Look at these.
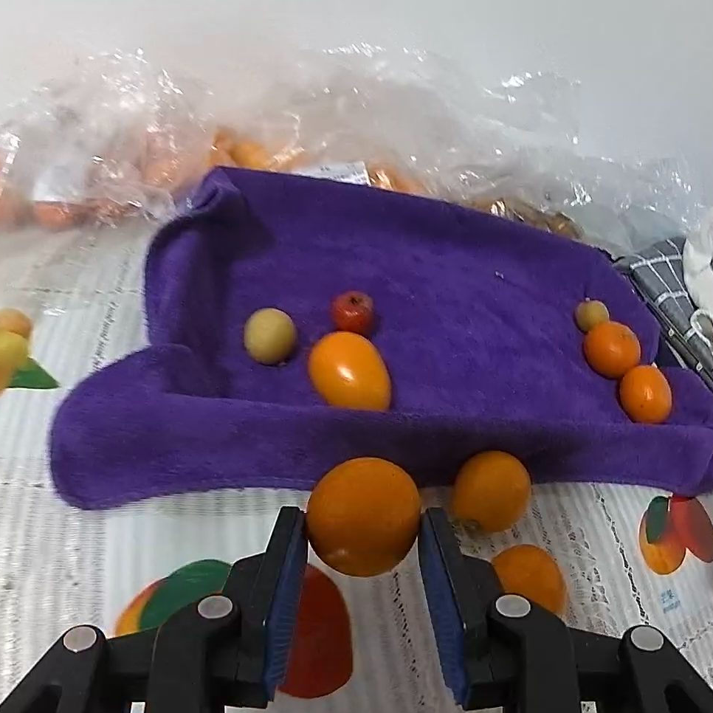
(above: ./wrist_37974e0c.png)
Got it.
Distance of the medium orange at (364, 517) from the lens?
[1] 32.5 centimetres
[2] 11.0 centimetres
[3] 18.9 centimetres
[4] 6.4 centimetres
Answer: 2
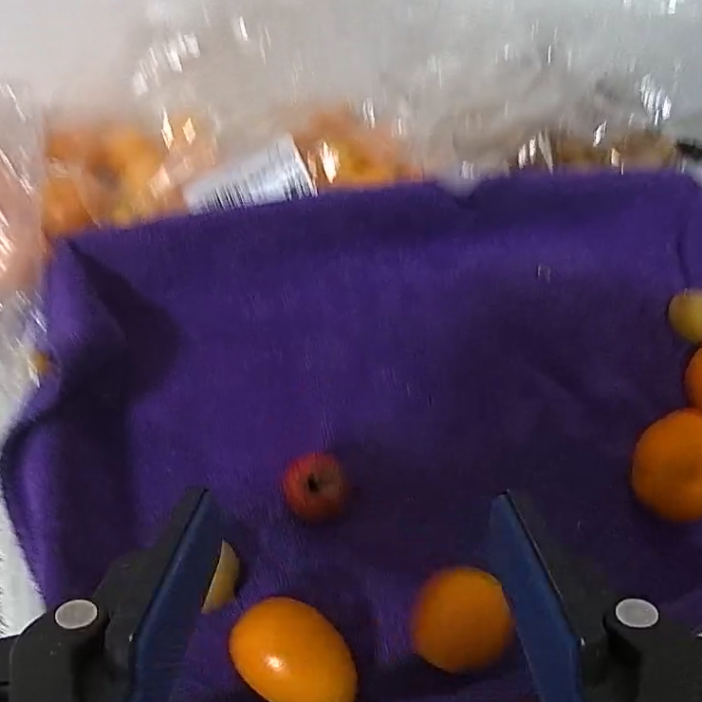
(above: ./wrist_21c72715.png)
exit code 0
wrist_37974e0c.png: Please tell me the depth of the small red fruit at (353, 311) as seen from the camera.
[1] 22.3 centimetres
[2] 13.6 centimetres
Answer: 1
